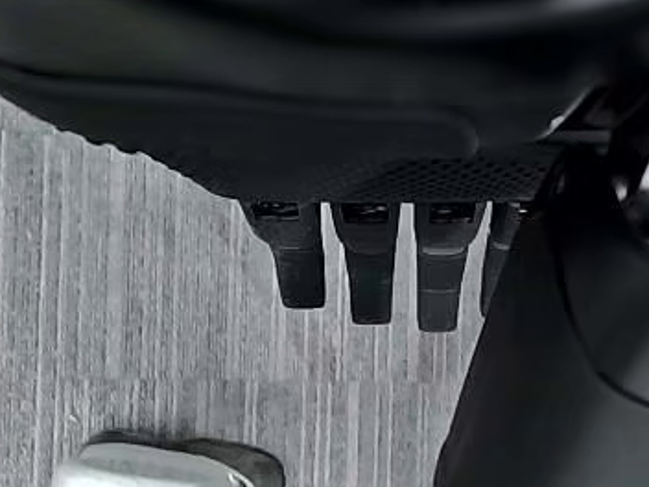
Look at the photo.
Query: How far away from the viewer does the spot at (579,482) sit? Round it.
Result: about 6 centimeters
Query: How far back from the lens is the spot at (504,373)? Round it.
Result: about 7 centimeters
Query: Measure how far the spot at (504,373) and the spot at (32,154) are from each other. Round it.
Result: about 61 centimeters
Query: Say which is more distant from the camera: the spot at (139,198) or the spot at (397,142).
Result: the spot at (139,198)
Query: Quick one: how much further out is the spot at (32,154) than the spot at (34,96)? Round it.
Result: about 52 centimeters
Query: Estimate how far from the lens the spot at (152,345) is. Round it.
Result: about 58 centimeters
